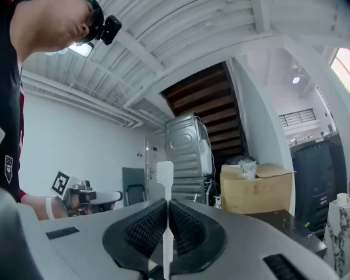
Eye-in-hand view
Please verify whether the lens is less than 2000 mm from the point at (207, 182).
yes
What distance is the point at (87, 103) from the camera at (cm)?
149.7 cm
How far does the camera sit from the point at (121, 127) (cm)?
237.6 cm
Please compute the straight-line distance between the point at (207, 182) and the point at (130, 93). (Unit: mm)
2111 mm
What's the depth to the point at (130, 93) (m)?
1.890 m
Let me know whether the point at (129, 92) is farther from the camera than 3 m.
no
